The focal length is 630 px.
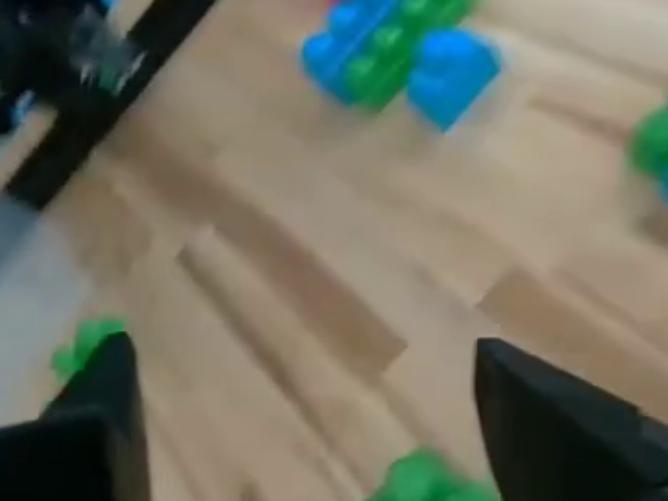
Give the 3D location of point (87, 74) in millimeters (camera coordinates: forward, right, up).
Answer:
(691, -274, 196)

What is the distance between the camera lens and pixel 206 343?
1.625ft

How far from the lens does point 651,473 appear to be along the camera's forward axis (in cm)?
6.1

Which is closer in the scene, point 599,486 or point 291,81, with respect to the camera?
point 599,486

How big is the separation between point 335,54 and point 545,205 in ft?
0.669

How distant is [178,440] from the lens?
1.543 ft

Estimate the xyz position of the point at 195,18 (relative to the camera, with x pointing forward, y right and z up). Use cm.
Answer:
(68.9, -15.3, 25.6)

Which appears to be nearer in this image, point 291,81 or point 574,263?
point 574,263

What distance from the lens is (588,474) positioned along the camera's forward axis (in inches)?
2.79

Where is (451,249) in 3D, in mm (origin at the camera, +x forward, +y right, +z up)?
(420, 78, 1)

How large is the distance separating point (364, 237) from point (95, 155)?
378 millimetres

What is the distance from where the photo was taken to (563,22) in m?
0.447

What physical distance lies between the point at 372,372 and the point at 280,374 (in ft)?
0.243

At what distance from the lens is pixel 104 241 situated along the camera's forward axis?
616 mm

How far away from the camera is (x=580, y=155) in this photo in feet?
1.315

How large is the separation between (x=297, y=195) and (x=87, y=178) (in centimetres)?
29.2

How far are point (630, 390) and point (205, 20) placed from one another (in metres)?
0.566

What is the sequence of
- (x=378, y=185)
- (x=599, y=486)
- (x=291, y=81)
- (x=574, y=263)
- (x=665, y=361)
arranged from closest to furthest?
(x=599, y=486), (x=665, y=361), (x=574, y=263), (x=378, y=185), (x=291, y=81)

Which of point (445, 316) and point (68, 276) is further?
point (68, 276)

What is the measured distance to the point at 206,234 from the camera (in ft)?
1.793

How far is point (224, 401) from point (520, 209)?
25.2 centimetres

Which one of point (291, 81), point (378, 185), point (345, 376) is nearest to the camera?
point (345, 376)

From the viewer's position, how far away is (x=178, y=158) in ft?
2.004
